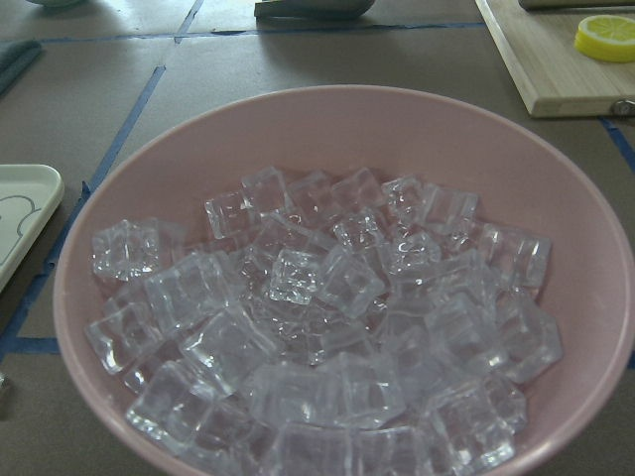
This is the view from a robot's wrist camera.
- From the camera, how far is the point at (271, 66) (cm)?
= 46
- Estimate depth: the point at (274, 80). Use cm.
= 44
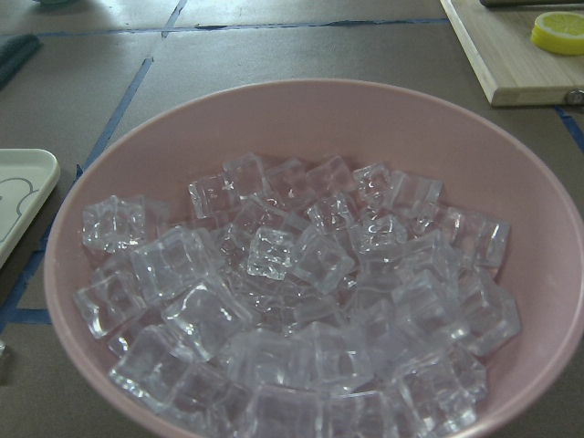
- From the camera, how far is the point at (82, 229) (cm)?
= 18
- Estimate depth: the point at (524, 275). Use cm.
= 18
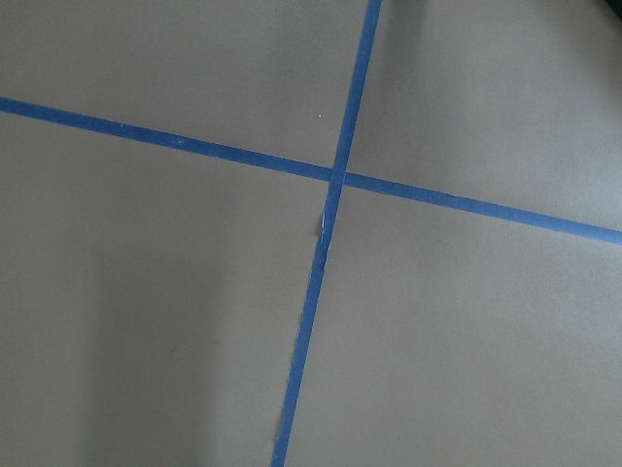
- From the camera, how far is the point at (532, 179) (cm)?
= 35
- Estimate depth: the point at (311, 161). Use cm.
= 33
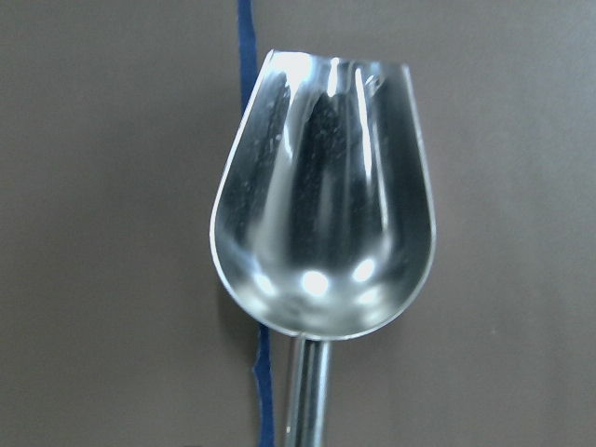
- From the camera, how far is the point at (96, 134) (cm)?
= 24
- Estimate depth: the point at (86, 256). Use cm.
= 23
